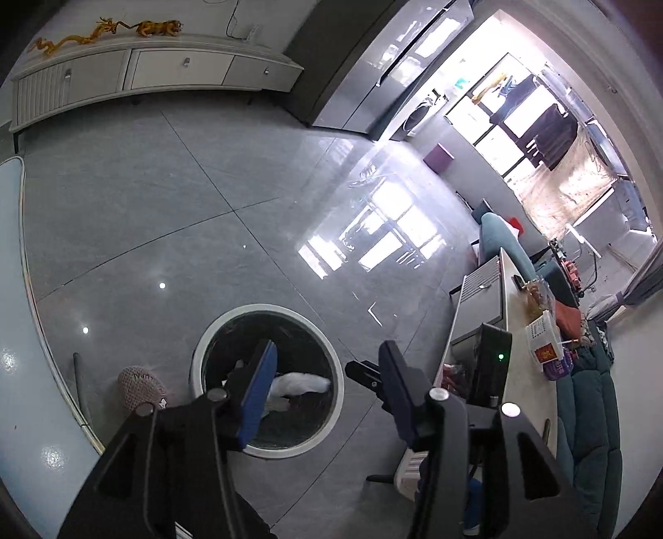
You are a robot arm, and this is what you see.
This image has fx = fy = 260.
Input: What is the true 3D distance from the surface at (359, 93) to the round white-rimmed trash bin @ (332, 365)? Not visible? Then just say 'N/A'.
Output: About 73.3 in.
Input: What distance is there between the surface at (407, 96) and the side table @ (522, 353)? Not visible? Then just say 'N/A'.
Output: About 89.3 in.
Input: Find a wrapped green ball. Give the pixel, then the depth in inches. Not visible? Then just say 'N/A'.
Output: N/A
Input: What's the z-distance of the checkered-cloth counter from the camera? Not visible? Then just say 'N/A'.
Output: N/A
